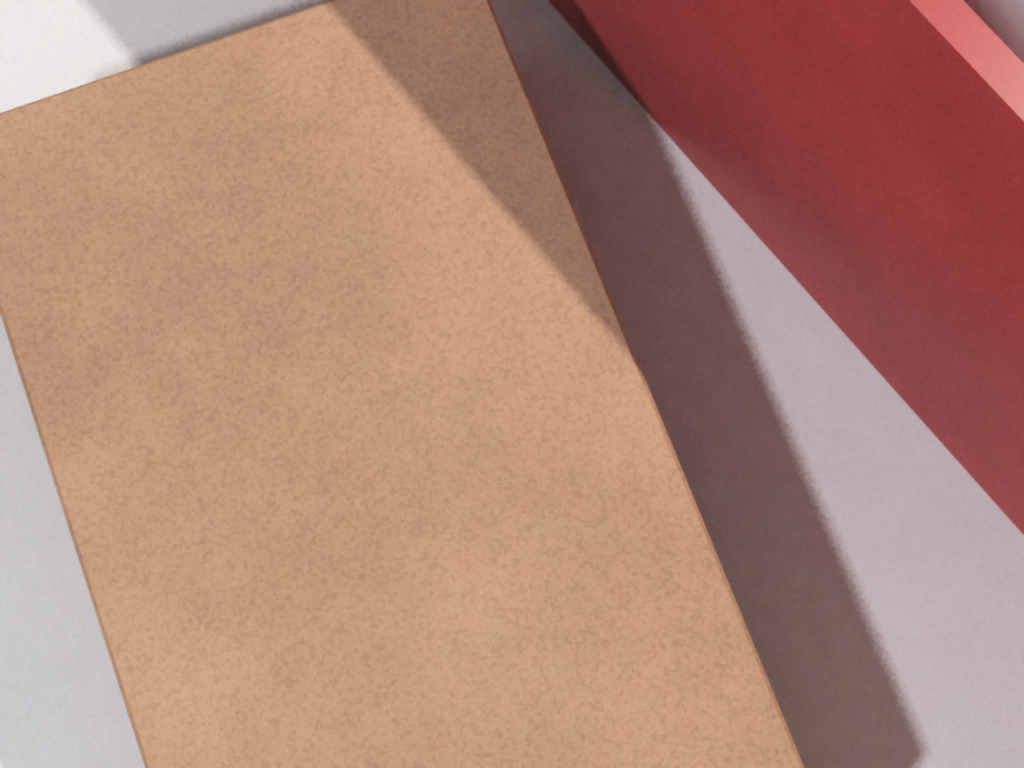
Q1. what is distance of the spot at pixel (745, 745) to the camera
Tell me briefly.
A1. 29.8cm or so.

Q2. what is distance of the spot at pixel (969, 103) to the camera
Tell me briefly.
A2. 25.7cm or so.

Q3. what is distance of the spot at pixel (975, 5) to the camera
Tell me briefly.
A3. 34.4cm or so.

